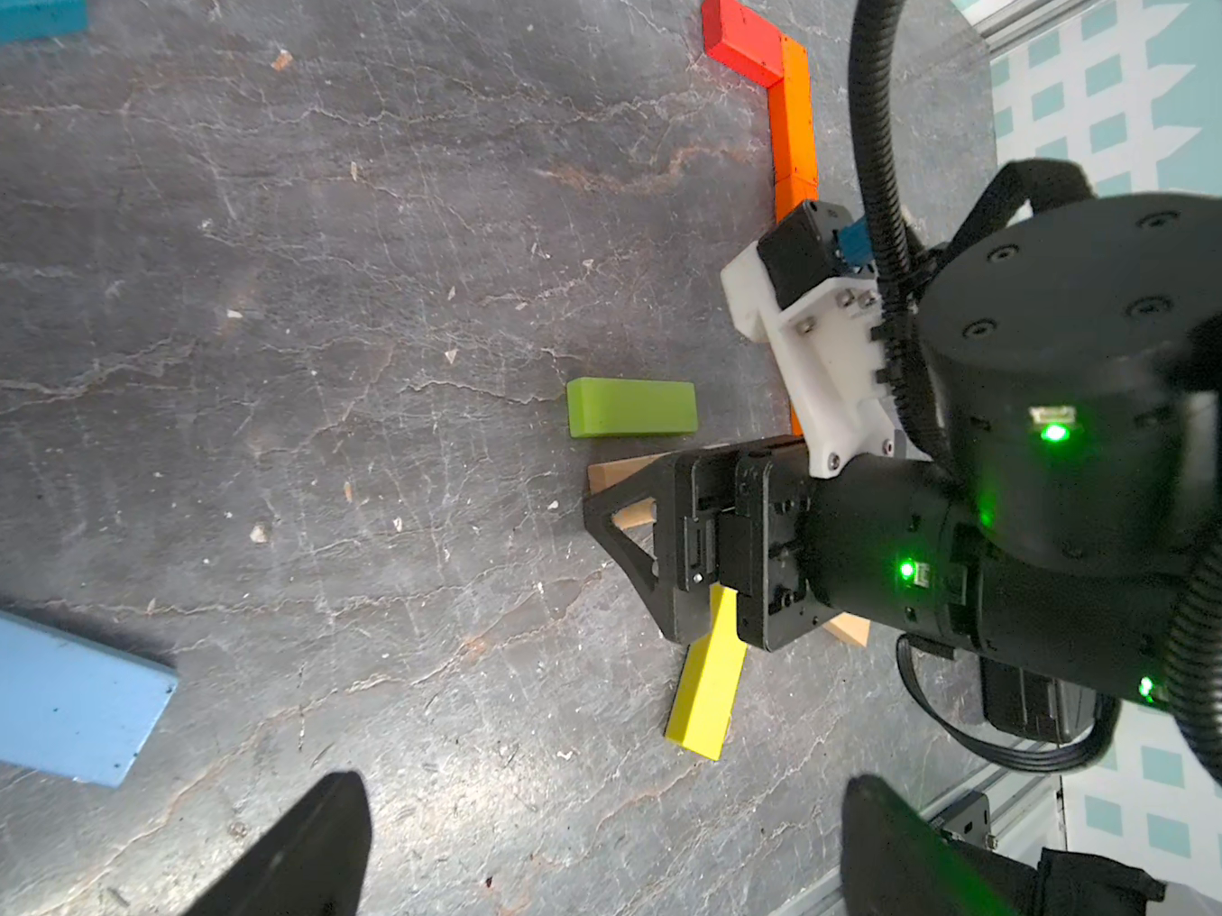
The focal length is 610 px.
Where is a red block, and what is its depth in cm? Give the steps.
Location: (745, 41)
Opposite edges: (701, 13), (783, 68)
Size in the image = sqrt((783 - 701)^2 + (68 - 13)^2) = 99 px
Real size ≈ 6.3 cm
Distance = focal length * real size / size in the image = 610 * 6.3 / 99 = 38.8 cm
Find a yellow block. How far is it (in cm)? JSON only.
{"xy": [702, 710], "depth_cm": 30.1}
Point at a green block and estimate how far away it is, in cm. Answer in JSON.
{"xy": [612, 406], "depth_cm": 28.2}
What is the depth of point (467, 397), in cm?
24.9
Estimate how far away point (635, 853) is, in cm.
28.5
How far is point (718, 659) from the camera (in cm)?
31.1
